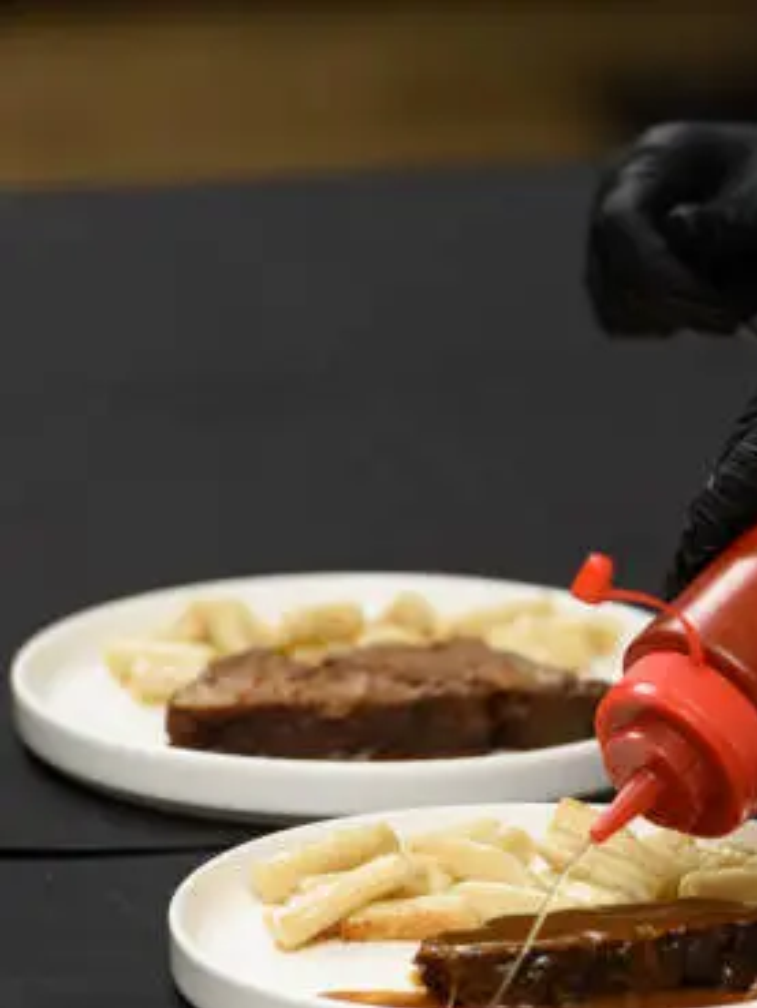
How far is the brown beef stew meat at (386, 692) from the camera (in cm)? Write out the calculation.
Edge pixels: (166, 709), (606, 689)
Actual size ≈ 15.3 cm
Size in pixels = √((606 - 166)² + (709 - 689)²) = 440 px
Focal length ≈ 7130 px
Distance = focal length × actual size / size in pixels = 7130 × 15.3 / 440 = 247.9 cm
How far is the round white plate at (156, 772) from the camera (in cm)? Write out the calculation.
Edge pixels: (12, 701), (618, 673)
Actual size ≈ 20.8 cm
Size in pixels = √((618 - 12)² + (701 - 673)²) = 607 px
Distance = focal length × actual size / size in pixels = 7130 × 20.8 / 607 = 244.3 cm
